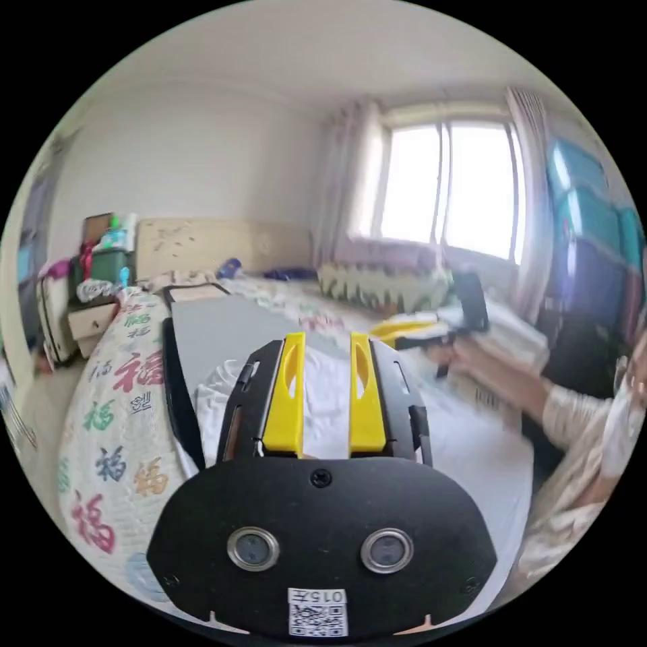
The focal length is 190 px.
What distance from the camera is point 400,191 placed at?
1932 mm

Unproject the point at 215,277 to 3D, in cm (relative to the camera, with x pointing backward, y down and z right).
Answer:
(-177.6, -57.1, -120.2)

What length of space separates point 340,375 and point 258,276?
2.113m

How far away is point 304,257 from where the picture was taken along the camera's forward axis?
2.792 metres

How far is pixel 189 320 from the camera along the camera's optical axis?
33.26 inches

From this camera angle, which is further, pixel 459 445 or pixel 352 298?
pixel 352 298

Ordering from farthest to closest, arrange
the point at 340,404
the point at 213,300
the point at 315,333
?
the point at 213,300 > the point at 315,333 > the point at 340,404

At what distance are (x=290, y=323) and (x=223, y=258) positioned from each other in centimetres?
173.3

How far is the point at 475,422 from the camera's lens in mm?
401

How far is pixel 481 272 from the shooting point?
131.8 centimetres

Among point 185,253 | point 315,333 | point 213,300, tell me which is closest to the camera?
point 315,333

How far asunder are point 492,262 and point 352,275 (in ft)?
4.259

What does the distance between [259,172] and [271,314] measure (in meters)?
2.264

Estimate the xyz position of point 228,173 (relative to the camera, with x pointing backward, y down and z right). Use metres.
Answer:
(-1.682, -1.964, -1.237)

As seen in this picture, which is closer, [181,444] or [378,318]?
[181,444]

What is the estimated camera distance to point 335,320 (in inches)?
44.20

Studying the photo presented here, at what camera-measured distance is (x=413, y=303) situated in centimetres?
113.2

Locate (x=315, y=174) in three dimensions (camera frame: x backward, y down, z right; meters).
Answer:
(-2.358, -2.422, -0.195)

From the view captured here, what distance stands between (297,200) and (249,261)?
117.9cm

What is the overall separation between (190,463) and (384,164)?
10.236 ft

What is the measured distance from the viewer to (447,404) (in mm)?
475

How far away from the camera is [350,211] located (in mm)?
2039
